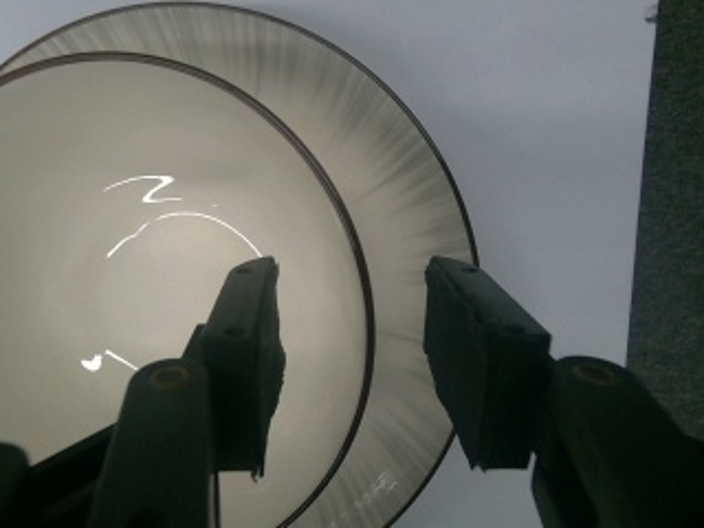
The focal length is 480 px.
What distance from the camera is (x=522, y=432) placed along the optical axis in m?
0.077

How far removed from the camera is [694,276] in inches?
32.48

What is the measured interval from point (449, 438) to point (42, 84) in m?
0.141

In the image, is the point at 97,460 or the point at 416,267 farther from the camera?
the point at 416,267

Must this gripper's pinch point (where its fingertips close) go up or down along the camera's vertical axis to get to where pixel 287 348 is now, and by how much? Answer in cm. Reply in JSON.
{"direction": "down", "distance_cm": 2.1}

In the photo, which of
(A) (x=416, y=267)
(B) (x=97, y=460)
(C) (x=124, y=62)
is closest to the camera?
(B) (x=97, y=460)

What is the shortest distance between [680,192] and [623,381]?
89.8 centimetres

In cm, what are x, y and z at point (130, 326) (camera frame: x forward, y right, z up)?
(16.4, -7.9, -2.2)

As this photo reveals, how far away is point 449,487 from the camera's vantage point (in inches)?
6.84

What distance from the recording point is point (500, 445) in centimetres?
7.7

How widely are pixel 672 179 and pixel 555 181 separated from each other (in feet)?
2.592

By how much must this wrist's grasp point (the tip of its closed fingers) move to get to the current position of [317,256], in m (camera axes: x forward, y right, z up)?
(0.042, -0.010, 0.011)

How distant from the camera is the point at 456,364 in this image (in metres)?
0.085

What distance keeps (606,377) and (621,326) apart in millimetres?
113

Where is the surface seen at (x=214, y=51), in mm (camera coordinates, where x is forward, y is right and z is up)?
(138, -41, 63)

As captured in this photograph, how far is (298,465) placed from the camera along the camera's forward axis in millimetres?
153

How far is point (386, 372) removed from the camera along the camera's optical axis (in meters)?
0.151

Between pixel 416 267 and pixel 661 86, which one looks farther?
pixel 661 86

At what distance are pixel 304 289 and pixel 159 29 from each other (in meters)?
0.090

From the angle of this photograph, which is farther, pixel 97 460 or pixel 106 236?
pixel 106 236

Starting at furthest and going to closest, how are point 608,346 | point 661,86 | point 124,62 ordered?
point 661,86, point 608,346, point 124,62

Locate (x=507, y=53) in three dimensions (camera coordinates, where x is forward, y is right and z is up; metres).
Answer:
(0.163, 0.051, 0.069)

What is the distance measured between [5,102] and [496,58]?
14.4 cm

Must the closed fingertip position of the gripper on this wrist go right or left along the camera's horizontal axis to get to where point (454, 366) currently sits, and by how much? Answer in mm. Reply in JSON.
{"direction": "right", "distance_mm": 19}

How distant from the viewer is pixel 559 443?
0.225 feet

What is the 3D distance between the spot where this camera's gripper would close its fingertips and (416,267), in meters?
0.042

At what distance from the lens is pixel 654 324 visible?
32.75 inches
